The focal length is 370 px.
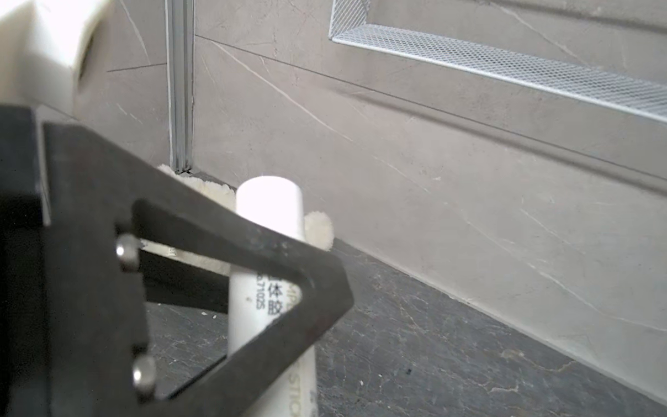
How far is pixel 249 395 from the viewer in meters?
0.07

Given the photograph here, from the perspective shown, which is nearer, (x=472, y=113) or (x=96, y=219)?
(x=96, y=219)

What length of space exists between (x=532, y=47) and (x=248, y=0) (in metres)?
0.41

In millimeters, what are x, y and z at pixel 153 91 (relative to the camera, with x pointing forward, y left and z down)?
(674, 339, -203)

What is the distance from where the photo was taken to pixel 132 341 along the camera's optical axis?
0.06m

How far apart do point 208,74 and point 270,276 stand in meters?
0.69

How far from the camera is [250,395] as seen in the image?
0.230 ft

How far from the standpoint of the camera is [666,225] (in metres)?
0.48

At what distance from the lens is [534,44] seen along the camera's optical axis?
0.48 m

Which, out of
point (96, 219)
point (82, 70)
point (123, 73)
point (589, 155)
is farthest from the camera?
point (123, 73)

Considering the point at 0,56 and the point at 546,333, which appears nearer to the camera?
the point at 0,56

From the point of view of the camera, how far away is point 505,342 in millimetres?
525

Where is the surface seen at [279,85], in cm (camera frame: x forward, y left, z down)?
(63.9, 9.8, -19.0)

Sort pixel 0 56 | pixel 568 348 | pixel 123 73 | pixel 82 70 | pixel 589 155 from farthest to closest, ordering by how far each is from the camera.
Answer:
pixel 123 73 → pixel 568 348 → pixel 589 155 → pixel 82 70 → pixel 0 56

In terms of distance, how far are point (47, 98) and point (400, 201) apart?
1.755 feet

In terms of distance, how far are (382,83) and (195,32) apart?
36.7 centimetres

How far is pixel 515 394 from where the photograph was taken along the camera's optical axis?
0.46 m

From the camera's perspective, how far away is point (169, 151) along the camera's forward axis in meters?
0.75

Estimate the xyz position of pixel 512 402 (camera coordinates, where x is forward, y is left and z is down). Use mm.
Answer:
(443, -201, 211)

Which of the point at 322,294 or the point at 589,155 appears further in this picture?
the point at 589,155

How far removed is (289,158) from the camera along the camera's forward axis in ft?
2.21

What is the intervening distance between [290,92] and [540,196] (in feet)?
1.28

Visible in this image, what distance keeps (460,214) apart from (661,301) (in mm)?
240
